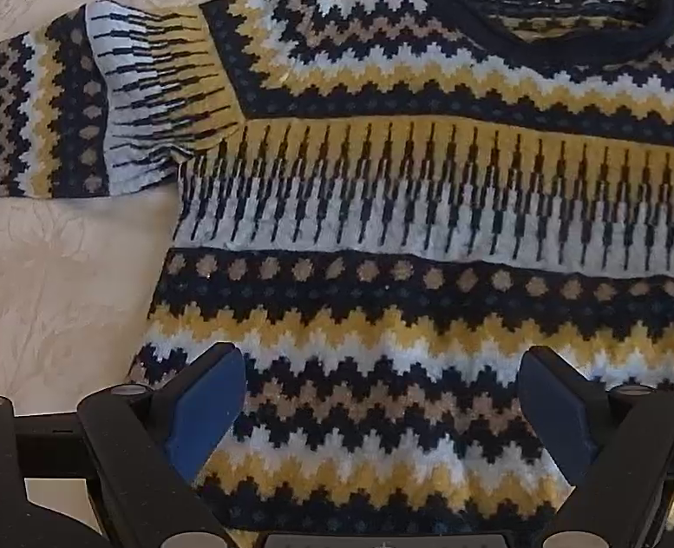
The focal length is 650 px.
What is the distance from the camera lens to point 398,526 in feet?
0.833

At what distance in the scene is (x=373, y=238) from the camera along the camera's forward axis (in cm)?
32.0

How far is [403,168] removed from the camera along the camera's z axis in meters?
0.335

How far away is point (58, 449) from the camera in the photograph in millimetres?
91

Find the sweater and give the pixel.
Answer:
(478, 187)

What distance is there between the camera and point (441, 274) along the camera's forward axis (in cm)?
30.8

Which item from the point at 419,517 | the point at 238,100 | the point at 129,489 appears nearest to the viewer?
the point at 129,489

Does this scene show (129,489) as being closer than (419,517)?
Yes

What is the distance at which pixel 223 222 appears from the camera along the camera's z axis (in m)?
0.334

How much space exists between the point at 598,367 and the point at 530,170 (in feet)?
0.364

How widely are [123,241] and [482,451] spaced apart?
22.0 cm

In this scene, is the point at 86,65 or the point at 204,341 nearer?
the point at 204,341

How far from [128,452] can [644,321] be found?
0.819ft

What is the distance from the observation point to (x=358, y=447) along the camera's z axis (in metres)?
0.273

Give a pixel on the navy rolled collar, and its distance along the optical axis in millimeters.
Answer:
(543, 13), 361 millimeters

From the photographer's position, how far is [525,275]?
300mm

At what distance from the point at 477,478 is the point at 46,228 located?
0.274 meters

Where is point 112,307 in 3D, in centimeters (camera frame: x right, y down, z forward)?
(-11.9, 1.9, 32.8)

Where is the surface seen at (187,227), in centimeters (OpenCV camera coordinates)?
(-8.0, -2.4, 33.6)
